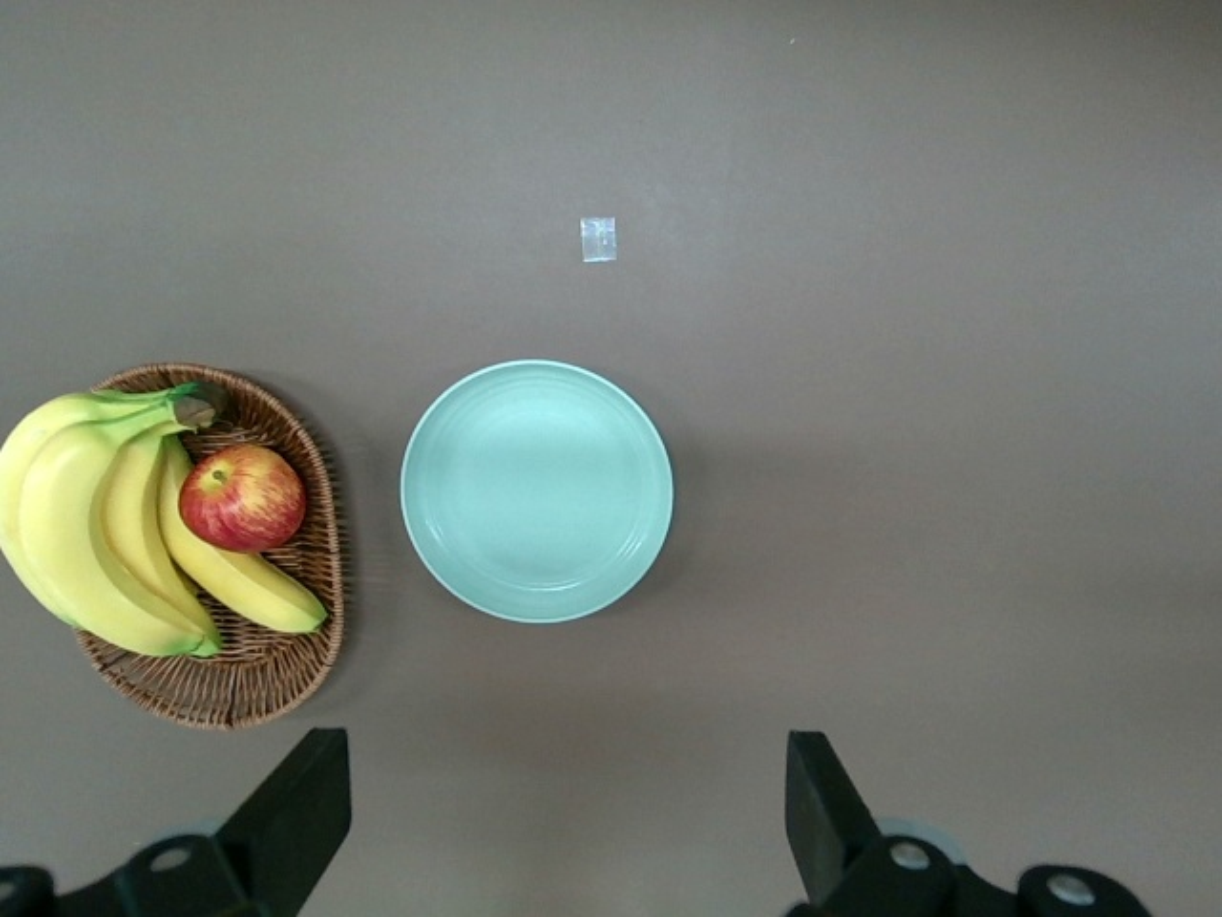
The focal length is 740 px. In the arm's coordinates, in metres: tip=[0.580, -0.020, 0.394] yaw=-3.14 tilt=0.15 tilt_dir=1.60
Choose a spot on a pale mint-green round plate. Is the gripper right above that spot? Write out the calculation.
Pale mint-green round plate: at (537, 491)
Spot straight below the gripper: (600, 425)
Error right in the picture ~ -0.049 m
Error up in the picture ~ -0.050 m
Picture right, in the arm's axes = (cos(yaw), sin(yaw)) = (cos(-3.14), sin(-3.14)) = (-1.000, -0.002)
Picture up, in the arm's axes = (-sin(yaw), cos(yaw)) = (0.002, -1.000)
Move = error right * picture right + error up * picture up = -0.049 * (-1.000, -0.002) + (-0.050) * (0.002, -1.000) = (0.049, 0.050) m
Target = tip + move = (0.580, -0.020) + (0.049, 0.050) = (0.629, 0.030) m
Length of the move = sqrt(0.049**2 + 0.050**2) = 0.070 m
Lined up (within 0.02 m)? 0.070 >= 0.02, so no
